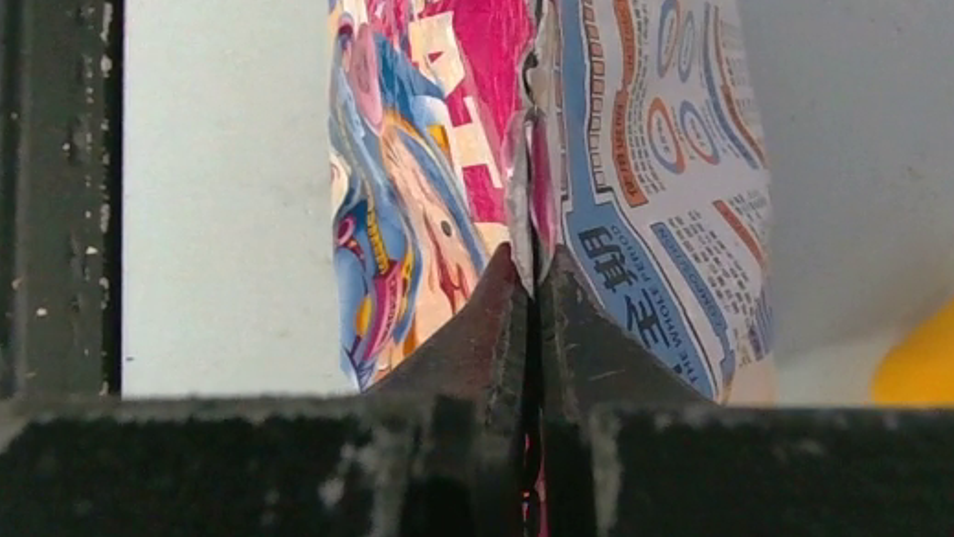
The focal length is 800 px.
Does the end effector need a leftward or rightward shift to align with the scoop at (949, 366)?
Hmm, right.
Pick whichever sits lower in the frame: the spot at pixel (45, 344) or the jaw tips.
In the frame, the spot at pixel (45, 344) appears lower than the jaw tips.
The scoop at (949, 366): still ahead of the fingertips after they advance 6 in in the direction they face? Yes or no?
no
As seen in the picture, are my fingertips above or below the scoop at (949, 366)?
The fingertips appear above the scoop at (949, 366) in the picture.
